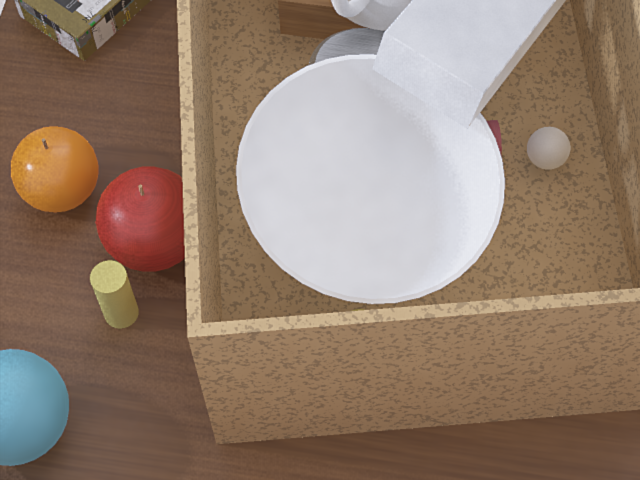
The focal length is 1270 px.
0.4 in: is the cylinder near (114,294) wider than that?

Yes

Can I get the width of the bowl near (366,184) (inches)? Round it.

6 in

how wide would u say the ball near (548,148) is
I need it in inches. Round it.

1 in

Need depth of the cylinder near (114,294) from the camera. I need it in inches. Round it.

33 in

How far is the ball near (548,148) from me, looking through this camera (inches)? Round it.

36 in

